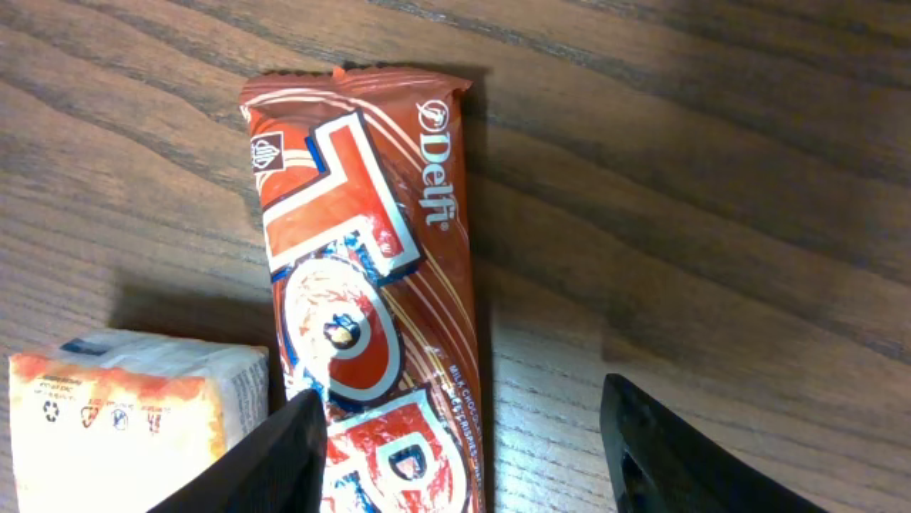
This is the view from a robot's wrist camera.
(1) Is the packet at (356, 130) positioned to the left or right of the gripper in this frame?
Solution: left
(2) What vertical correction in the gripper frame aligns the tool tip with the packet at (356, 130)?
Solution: 5.5 cm up
